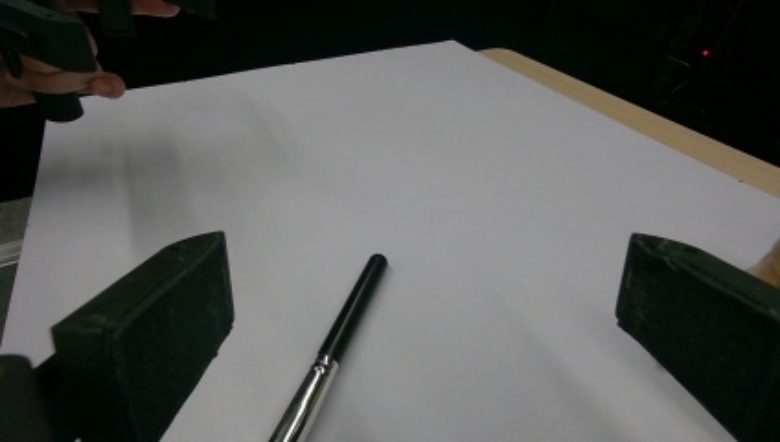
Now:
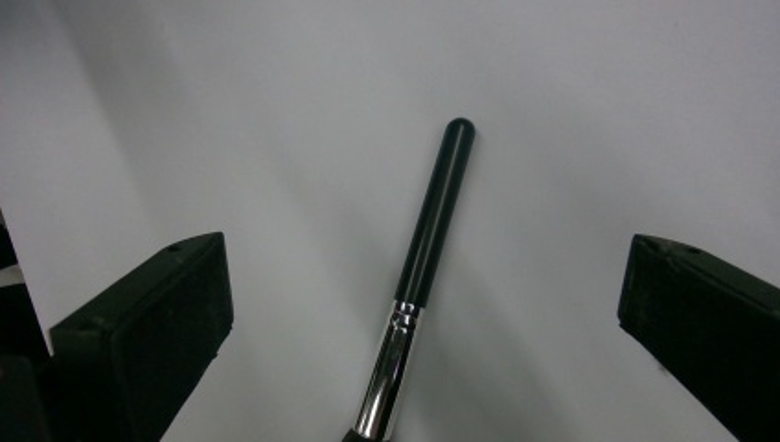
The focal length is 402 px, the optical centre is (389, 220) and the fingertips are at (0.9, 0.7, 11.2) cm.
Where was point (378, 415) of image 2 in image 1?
[289, 440]
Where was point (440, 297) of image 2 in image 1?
[352, 364]
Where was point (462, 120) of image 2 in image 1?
[379, 255]
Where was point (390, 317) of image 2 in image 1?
[312, 365]
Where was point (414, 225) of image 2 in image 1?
[339, 311]
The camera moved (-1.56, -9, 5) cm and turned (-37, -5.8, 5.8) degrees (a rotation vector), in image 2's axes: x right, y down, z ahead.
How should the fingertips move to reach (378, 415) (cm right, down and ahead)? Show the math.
In image 1: (289, 440)
Lens distortion: small
Corrected for the turn = (289, 440) rotated by (37, 5.8, -5.8) degrees = (349, 166)
Shift in y = 166 − 415 = -249 px
Pixels from centre = 166 − 220 = -54 px
Depth = (focal length × move down − pixels from centre × move ahead) ÷ shift = (402 × (-9) − (-54) × 5) ÷ (-249) = (-3618 − (-270)) ÷ (-249) = -3348 ÷ (-249) = 13.4 cm
Right of the camera = (x − centre x) × depth ÷ focal length = (378 − 389) × 13.4 ÷ 402 = -0.4 cm
Down from the camera = (y − centre y) × depth ÷ focal length = (415 − 220) × 13.4 ÷ 402 = 6.5 cm
Offset = (right, down, depth) − fingertips = (-0.4, 6.5, 13.4) − (0.9, 0.7, 11.2) = (-1.3, 5.8, 2.2) cm
If I closed now, would that point be between the fingertips? no
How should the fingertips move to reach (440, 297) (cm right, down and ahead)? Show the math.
In image 1: (352, 364)
Lens distortion: small
Corrected for the turn = (352, 364) rotated by (37, 5.8, -5.8) degrees = (395, 96)
Shift in y = 96 − 297 = -201 px
Pixels from centre = 96 − 220 = -124 px
Depth = (focal length × move down − pixels from centre × move ahead) ÷ shift = (402 × (-9) − (-124) × 5) ÷ (-201) = (-3618 − (-620)) ÷ (-201) = -2998 ÷ (-201) = 14.9 cm
Right of the camera = (x − centre x) × depth ÷ focal length = (440 − 389) × 14.9 ÷ 402 = 1.9 cm
Down from the camera = (y − centre y) × depth ÷ focal length = (297 − 220) × 14.9 ÷ 402 = 2.9 cm
Offset = (right, down, depth) − fingertips = (1.9, 2.9, 14.9) − (0.9, 0.7, 11.2) = (1.0, 2.2, 3.7) cm
If I closed now, would that point be between the fingertips? no
